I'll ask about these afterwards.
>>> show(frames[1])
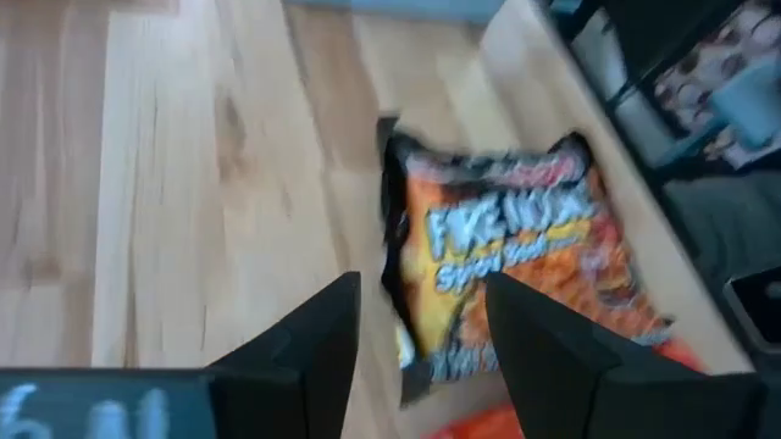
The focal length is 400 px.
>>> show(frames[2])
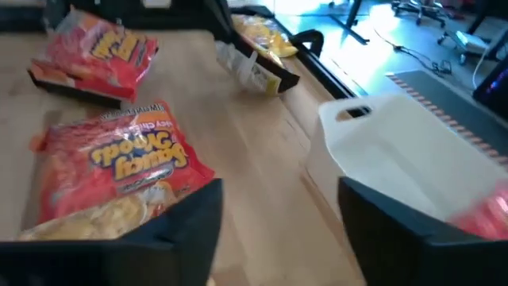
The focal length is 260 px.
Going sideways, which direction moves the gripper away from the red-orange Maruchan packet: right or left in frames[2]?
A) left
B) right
B)

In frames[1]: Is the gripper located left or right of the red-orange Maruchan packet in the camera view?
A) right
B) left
B)

